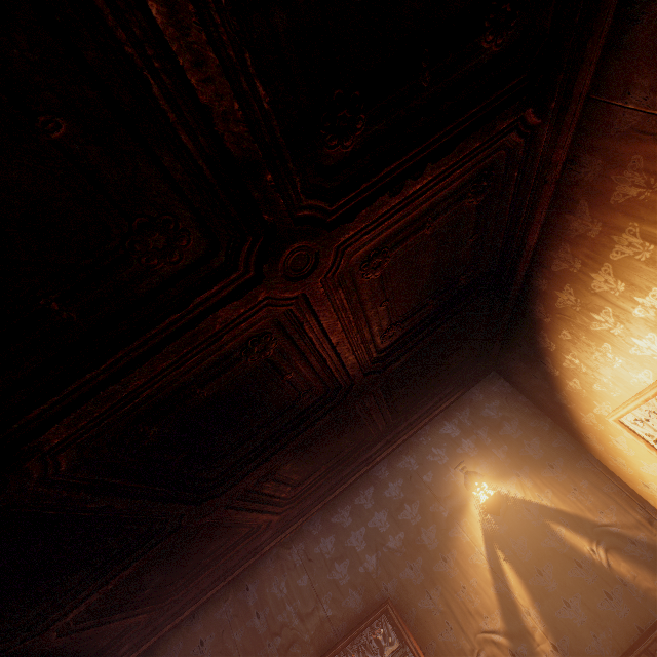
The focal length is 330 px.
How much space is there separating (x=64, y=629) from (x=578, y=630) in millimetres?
5162

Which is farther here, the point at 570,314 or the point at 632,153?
the point at 570,314

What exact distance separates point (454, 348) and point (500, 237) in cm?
158

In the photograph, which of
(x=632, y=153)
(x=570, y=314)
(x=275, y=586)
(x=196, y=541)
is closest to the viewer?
(x=632, y=153)

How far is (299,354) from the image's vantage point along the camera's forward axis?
2311mm

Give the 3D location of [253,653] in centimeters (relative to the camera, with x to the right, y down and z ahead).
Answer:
(-95, 408, 412)

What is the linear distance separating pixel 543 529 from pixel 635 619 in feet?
3.32

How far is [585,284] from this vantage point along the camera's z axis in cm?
272

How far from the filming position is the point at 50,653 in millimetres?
3262

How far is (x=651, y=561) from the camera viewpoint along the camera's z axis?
3.60 metres

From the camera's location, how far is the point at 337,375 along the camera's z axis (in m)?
2.82

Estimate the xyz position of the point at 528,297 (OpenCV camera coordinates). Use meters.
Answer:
(2.07, -0.32, 3.40)

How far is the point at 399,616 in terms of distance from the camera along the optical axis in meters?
3.88

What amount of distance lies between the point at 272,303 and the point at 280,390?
0.88 m

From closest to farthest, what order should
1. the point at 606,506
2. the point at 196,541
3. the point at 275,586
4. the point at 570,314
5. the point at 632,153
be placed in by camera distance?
1. the point at 632,153
2. the point at 570,314
3. the point at 196,541
4. the point at 606,506
5. the point at 275,586

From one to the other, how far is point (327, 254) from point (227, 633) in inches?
205

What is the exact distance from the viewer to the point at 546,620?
3586 mm

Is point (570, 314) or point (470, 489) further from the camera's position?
point (470, 489)

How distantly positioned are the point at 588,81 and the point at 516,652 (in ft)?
16.9

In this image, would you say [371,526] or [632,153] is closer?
[632,153]

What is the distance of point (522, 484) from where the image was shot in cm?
427

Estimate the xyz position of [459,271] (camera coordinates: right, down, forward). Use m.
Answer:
(1.13, -0.49, 2.83)

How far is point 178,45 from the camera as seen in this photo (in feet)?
3.16
